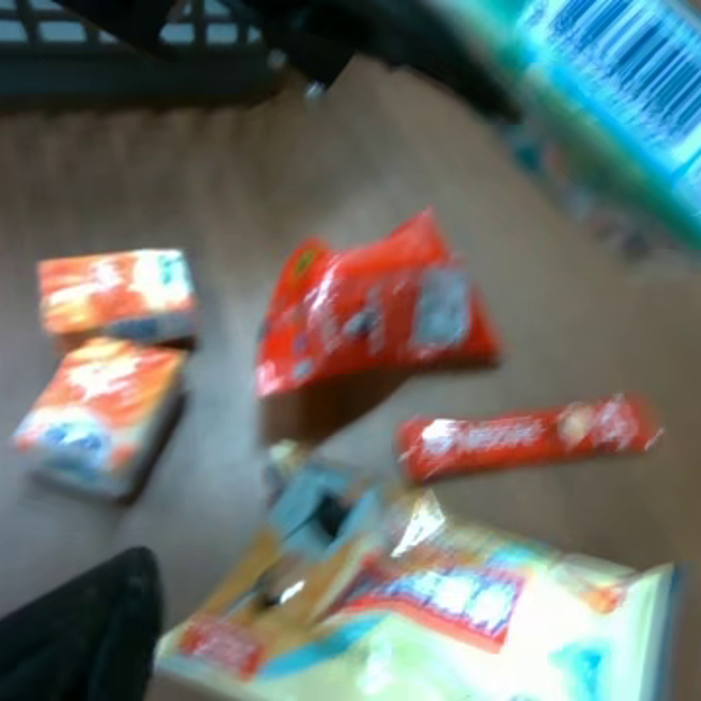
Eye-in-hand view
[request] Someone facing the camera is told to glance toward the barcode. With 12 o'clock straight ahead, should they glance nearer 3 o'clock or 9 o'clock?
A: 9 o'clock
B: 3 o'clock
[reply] A
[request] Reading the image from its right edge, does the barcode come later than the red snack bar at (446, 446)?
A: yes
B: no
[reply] B
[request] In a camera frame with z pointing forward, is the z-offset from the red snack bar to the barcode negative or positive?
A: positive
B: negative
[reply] B
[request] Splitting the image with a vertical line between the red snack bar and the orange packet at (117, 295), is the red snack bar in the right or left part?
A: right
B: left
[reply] A
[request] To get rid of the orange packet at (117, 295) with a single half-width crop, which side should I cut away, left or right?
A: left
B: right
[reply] A
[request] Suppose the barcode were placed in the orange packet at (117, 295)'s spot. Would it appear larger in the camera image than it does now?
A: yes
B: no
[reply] B
